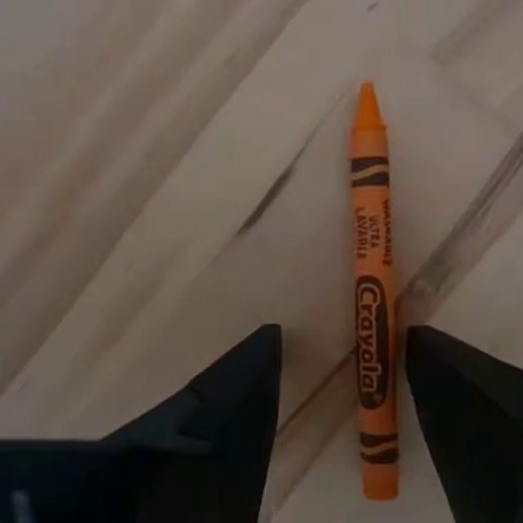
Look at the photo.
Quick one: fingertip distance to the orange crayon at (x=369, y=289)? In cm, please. 1.8 centimeters
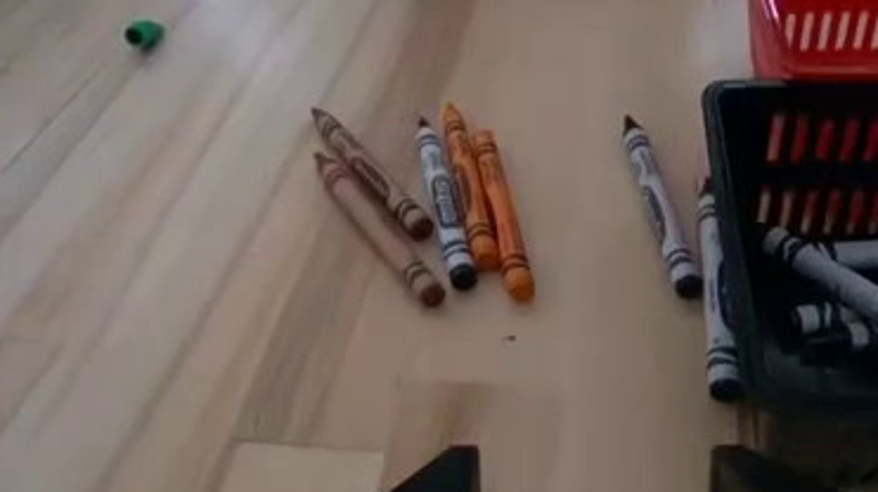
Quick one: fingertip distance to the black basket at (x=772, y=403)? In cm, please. 5.2 centimeters
